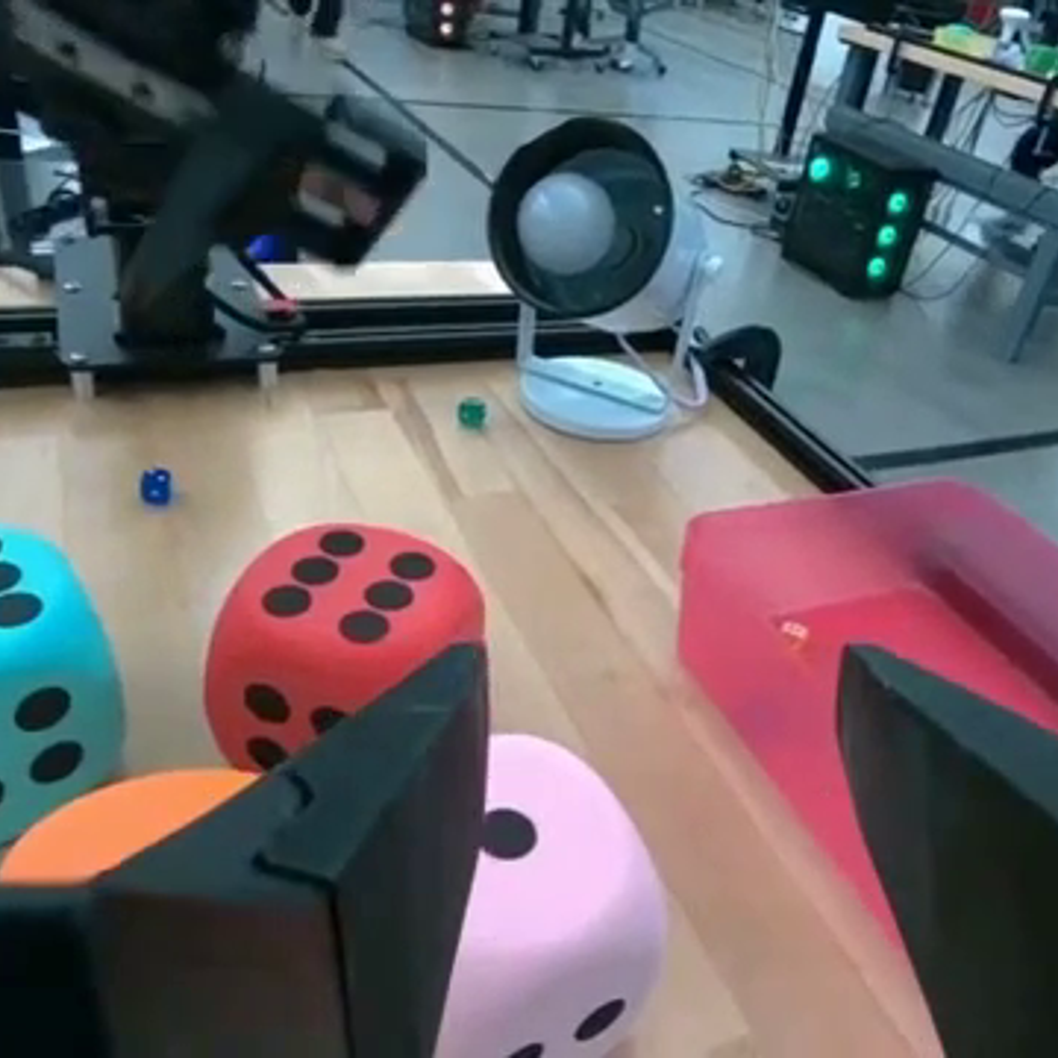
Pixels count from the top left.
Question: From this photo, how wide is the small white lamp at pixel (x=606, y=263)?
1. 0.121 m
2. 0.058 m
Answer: 1. 0.121 m

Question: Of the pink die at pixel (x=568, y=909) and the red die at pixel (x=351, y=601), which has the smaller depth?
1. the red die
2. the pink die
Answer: 2. the pink die

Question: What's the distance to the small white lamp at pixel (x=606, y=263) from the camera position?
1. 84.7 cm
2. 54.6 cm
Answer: 2. 54.6 cm

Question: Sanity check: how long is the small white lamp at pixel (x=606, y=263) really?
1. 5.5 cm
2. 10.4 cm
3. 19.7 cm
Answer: 3. 19.7 cm

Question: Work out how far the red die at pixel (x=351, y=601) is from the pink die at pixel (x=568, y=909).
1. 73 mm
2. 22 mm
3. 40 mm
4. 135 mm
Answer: 4. 135 mm

